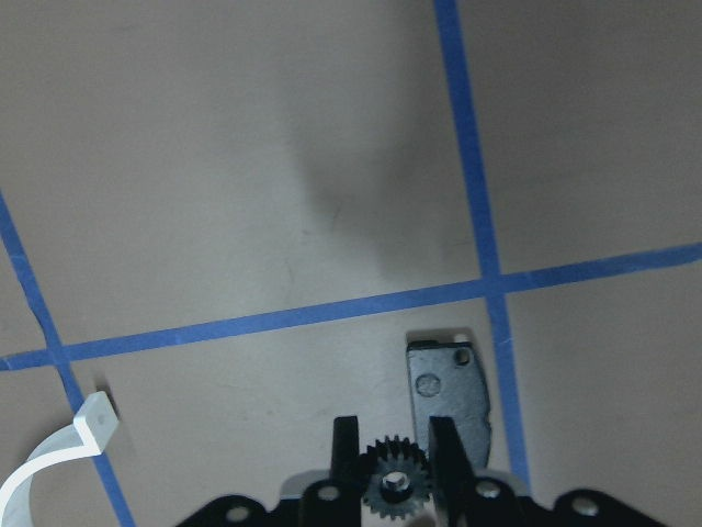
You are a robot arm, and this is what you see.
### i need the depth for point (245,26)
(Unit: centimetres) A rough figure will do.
I'd estimate 23 centimetres.

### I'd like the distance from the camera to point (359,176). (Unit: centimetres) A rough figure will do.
I'd estimate 25 centimetres.

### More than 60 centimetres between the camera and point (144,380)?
No.

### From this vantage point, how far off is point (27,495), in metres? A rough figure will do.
0.31 metres from the camera.

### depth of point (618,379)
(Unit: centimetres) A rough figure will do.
Depth: 27 centimetres.

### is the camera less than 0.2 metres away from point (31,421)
No.

